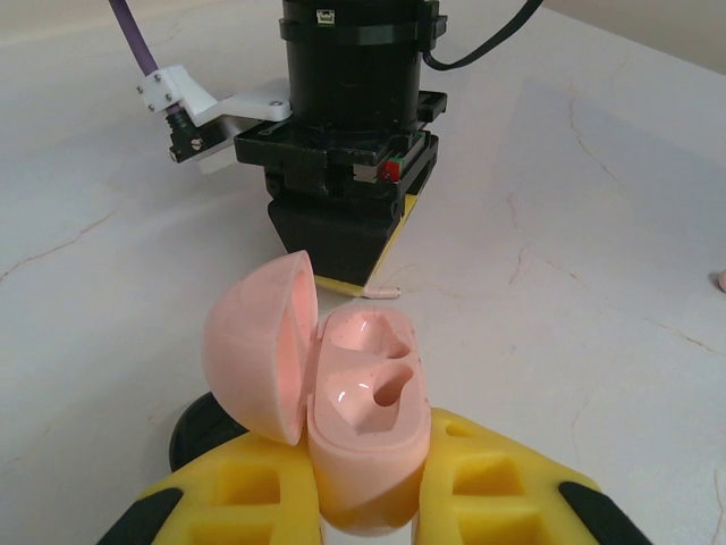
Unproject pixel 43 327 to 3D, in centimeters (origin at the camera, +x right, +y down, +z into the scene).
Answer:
(-16.3, 2.8, 22.5)

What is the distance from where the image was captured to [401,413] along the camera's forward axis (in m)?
0.073

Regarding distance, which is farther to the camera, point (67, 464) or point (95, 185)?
point (95, 185)

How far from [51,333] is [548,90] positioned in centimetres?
46.8

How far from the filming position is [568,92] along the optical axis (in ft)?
1.485

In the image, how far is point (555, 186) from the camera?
13.51 inches

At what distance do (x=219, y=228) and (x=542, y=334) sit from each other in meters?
0.204

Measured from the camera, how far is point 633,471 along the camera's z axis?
0.663ft

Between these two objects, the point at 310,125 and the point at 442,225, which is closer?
the point at 310,125

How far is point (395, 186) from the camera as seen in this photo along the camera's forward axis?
174 millimetres

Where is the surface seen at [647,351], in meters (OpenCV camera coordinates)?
(0.159, 0.045, 0.247)

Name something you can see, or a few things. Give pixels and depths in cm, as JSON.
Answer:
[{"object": "pale pink charging case", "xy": [365, 397], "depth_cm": 8.1}]

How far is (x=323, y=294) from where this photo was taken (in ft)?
0.833

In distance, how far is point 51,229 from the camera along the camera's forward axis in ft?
0.883

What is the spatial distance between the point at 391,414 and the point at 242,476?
26 millimetres

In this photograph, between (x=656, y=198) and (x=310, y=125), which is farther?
(x=656, y=198)

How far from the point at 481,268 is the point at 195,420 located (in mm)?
183

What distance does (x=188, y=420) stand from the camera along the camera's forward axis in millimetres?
182
